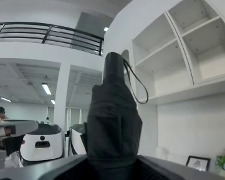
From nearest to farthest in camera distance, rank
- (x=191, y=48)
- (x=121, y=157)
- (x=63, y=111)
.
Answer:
(x=121, y=157) → (x=191, y=48) → (x=63, y=111)

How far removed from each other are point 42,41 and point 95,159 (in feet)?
9.955

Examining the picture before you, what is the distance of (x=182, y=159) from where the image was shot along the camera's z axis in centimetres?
46.0

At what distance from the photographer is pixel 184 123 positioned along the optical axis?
55.2 cm

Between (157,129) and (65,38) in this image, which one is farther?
(65,38)

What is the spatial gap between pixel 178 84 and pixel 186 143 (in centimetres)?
45.6

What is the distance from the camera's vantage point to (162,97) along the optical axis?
556 mm

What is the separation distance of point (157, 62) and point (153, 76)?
207 millimetres

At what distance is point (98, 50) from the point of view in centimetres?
285.0

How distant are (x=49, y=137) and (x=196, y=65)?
1479 mm

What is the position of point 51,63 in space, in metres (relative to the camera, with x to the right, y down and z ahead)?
(-1.363, -0.641, 1.959)

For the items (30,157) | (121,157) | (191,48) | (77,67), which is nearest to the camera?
(121,157)

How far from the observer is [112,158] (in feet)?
0.253

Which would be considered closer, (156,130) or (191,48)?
(191,48)

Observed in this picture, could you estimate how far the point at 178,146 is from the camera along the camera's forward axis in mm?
530

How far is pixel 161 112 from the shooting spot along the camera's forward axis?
0.753 meters

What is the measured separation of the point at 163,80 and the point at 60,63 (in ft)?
6.831

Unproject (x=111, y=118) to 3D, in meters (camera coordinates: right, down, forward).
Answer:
(-0.001, 0.029, 0.091)

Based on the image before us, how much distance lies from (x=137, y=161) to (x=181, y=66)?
0.835 metres

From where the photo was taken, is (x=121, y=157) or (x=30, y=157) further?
(x=30, y=157)

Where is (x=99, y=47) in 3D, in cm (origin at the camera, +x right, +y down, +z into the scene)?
(-40.0, -132.3, 287.5)

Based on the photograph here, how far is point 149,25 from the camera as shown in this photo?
73.9 cm

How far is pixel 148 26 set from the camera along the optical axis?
748 mm
